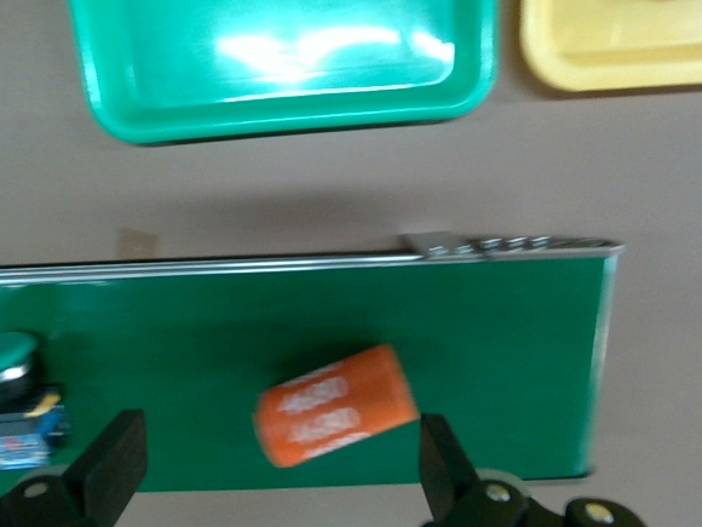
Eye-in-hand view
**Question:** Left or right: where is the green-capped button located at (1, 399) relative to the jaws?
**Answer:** left

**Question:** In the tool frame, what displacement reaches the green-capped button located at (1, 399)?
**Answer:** left: 164mm, down: 31mm and forward: 92mm

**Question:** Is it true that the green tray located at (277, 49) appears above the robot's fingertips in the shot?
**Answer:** yes

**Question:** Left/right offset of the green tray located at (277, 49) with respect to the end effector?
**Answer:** left: 14mm

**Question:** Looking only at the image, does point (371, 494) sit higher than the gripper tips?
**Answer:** no

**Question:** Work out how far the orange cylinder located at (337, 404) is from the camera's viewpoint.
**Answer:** around 238mm

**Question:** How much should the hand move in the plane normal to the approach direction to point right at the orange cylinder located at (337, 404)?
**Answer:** right: 21mm and down: 24mm

